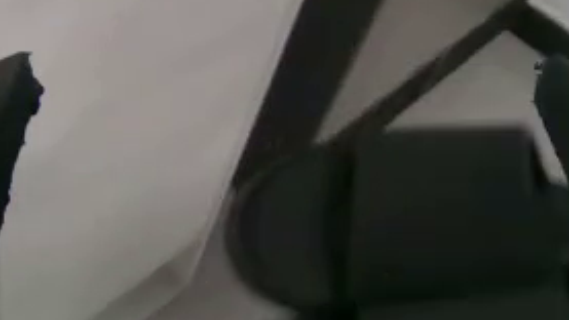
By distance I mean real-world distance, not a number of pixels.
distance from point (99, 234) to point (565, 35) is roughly 1.126 m
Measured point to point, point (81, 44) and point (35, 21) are 0.039 m apart.
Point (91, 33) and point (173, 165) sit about 0.197 m from each other.
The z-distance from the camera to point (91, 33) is 0.370 m.
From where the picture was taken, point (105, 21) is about 0.375 m away.
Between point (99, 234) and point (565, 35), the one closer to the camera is point (99, 234).
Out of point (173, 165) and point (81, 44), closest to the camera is point (81, 44).
